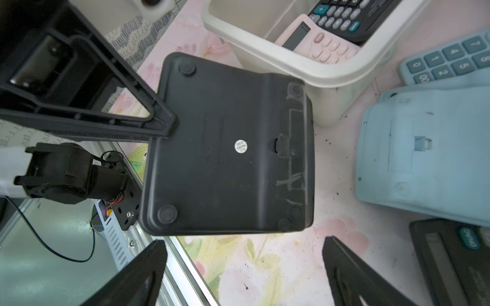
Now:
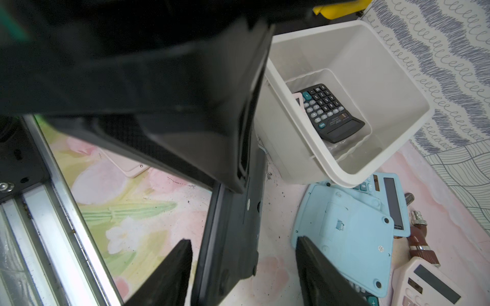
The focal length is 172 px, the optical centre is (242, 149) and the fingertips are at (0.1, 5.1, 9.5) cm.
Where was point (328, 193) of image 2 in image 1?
[389, 107]
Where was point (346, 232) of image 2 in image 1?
[438, 148]
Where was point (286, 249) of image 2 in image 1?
[353, 206]
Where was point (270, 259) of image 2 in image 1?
[333, 222]
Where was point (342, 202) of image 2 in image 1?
[416, 108]
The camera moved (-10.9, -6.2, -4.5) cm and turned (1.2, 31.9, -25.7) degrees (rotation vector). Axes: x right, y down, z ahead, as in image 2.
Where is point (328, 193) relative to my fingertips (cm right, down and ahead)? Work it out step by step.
Match in image 1: (389, 107)
Lens distortion: small
Corrected for the turn = (389, 107) rotated by (-1.2, -31.9, 25.7) degrees = (272, 154)
Shift in x = 272 − 328 = -56 px
Pixels from centre = 272 − 242 = 30 px
Depth = (focal length × move right − pixels from centre × move ahead) ÷ shift = (172 × (-10.9) − 30 × (-4.5)) ÷ (-56) = (-1874.8 − (-135)) ÷ (-56) = -1739.8 ÷ (-56) = 31.1 cm
Right of the camera ≈ 15.6 cm
Down from the camera ≈ 7.4 cm
From the fingertips = (right, down, depth) − fingertips = (15.6, 7.4, 31.1) − (0.1, 5.1, 9.5) = (15.5, 2.3, 21.6) cm
Would closing now pinch that exact spot? no
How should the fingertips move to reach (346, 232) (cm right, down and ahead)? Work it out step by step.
Match in image 1: (438, 148)
Lens distortion: small
Corrected for the turn = (438, 148) rotated by (-1.2, -31.9, 25.7) degrees = (284, 193)
Shift in x = 284 − 346 = -62 px
Pixels from centre = 284 − 242 = 42 px
Depth = (focal length × move right − pixels from centre × move ahead) ÷ shift = (172 × (-10.9) − 42 × (-4.5)) ÷ (-62) = (-1874.8 − (-189)) ÷ (-62) = -1685.8 ÷ (-62) = 27.2 cm
Right of the camera ≈ 16.6 cm
Down from the camera ≈ 12.2 cm
From the fingertips = (right, down, depth) − fingertips = (16.6, 12.2, 27.2) − (0.1, 5.1, 9.5) = (16.5, 7.1, 17.7) cm
Would closing now pinch that exact spot? no
